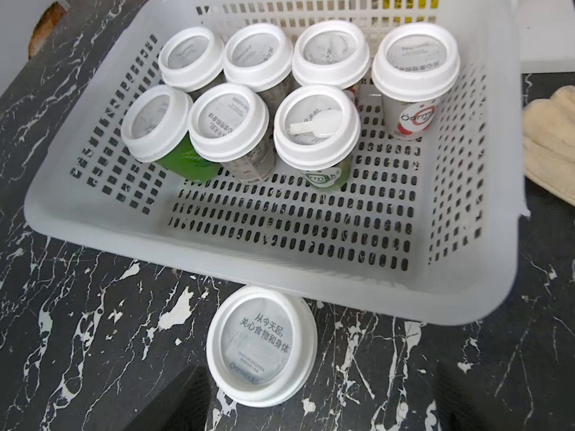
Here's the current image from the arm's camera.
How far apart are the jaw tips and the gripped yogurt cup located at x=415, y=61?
246 millimeters

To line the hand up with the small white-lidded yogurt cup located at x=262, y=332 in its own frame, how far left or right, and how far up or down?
left by 41 millimeters, then down by 69 millimeters

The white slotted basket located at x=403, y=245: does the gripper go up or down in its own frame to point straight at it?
down

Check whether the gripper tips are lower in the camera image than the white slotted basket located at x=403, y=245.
yes

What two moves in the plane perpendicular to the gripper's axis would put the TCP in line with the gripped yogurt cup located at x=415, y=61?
right by 79 millimeters, then up by 80 millimeters

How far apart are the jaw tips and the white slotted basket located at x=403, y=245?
192 millimeters

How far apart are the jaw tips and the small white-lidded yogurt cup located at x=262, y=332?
113 millimeters

